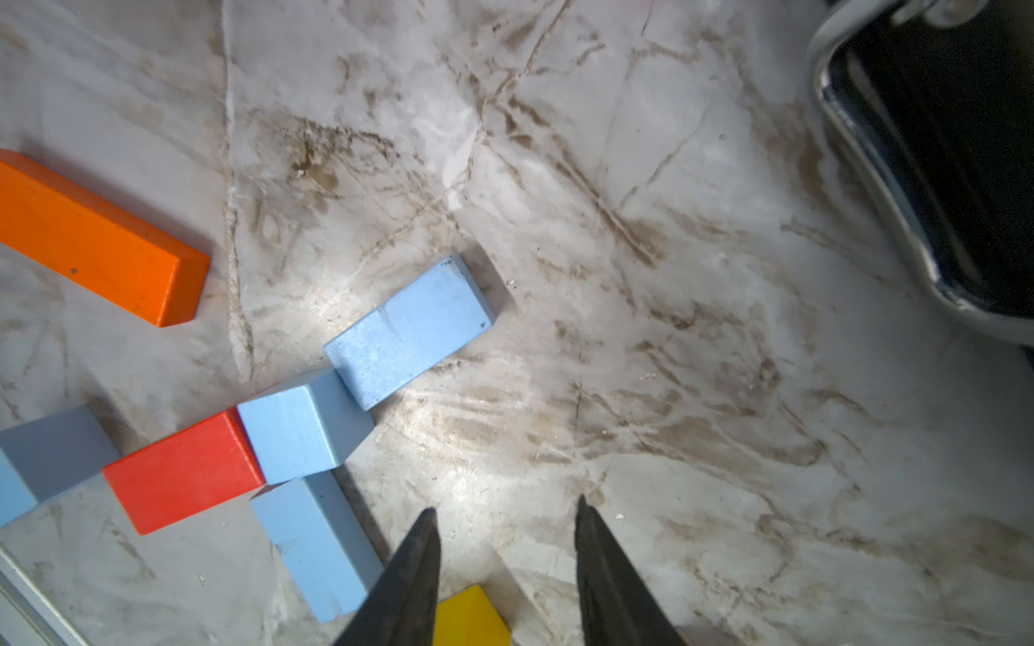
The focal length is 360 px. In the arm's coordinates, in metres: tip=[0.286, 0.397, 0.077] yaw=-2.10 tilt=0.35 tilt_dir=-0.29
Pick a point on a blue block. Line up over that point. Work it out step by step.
Blue block: pixel (307, 425)
Going straight down, the gripper lands at: (524, 433)
Gap right in the image: about -0.074 m
Gap up in the image: about 0.012 m
Image right, in the arm's axes = (cos(yaw), sin(yaw)) = (cos(-2.10), sin(-2.10)) = (-0.505, -0.863)
Image up, in the arm's axes = (-sin(yaw), cos(yaw)) = (0.863, -0.505)
Move = gap right * image right + gap up * image up = -0.074 * (-0.505, -0.863) + 0.012 * (0.863, -0.505) = (0.048, 0.058) m
Target = tip + move = (0.286, 0.397) + (0.048, 0.058) = (0.334, 0.455) m
Length of the move = sqrt(0.048^2 + 0.058^2) = 0.075 m
Lined up before the move (within 0.02 m)? 0.075 >= 0.02, so no
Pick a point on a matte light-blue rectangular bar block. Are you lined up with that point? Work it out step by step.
Matte light-blue rectangular bar block: pixel (439, 313)
Going straight down, the gripper lands at: (524, 433)
Gap right in the image: about -0.031 m
Gap up in the image: about 0.048 m
Image right, in the arm's axes = (cos(yaw), sin(yaw)) = (cos(-2.10), sin(-2.10)) = (-0.505, -0.863)
Image up, in the arm's axes = (-sin(yaw), cos(yaw)) = (0.863, -0.505)
Move = gap right * image right + gap up * image up = -0.031 * (-0.505, -0.863) + 0.048 * (0.863, -0.505) = (0.057, 0.003) m
Target = tip + move = (0.286, 0.397) + (0.057, 0.003) = (0.343, 0.400) m
Length of the move = sqrt(0.057^2 + 0.003^2) = 0.057 m
Lined up (within 0.02 m)? 0.057 >= 0.02, so no
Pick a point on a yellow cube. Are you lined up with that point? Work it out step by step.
Yellow cube: pixel (468, 622)
Going straight down, the gripper lands at: (524, 433)
Gap right in the image: about -0.022 m
Gap up in the image: about -0.073 m
Image right, in the arm's axes = (cos(yaw), sin(yaw)) = (cos(-2.10), sin(-2.10)) = (-0.505, -0.863)
Image up, in the arm's axes = (-sin(yaw), cos(yaw)) = (0.863, -0.505)
Move = gap right * image right + gap up * image up = -0.022 * (-0.505, -0.863) + (-0.073) * (0.863, -0.505) = (-0.052, 0.056) m
Target = tip + move = (0.286, 0.397) + (-0.052, 0.056) = (0.234, 0.453) m
Length of the move = sqrt((-0.052)^2 + 0.056^2) = 0.076 m
Lined up (within 0.02 m)? 0.076 >= 0.02, so no
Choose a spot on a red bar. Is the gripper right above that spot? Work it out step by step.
Red bar: pixel (195, 469)
Going straight down, the gripper lands at: (524, 433)
Gap right in the image: about -0.118 m
Gap up in the image: about -0.006 m
Image right, in the arm's axes = (cos(yaw), sin(yaw)) = (cos(-2.10), sin(-2.10)) = (-0.505, -0.863)
Image up, in the arm's axes = (-sin(yaw), cos(yaw)) = (0.863, -0.505)
Move = gap right * image right + gap up * image up = -0.118 * (-0.505, -0.863) + (-0.006) * (0.863, -0.505) = (0.054, 0.105) m
Target = tip + move = (0.286, 0.397) + (0.054, 0.105) = (0.340, 0.502) m
Length of the move = sqrt(0.054^2 + 0.105^2) = 0.118 m
Lined up (within 0.02 m)? 0.118 >= 0.02, so no
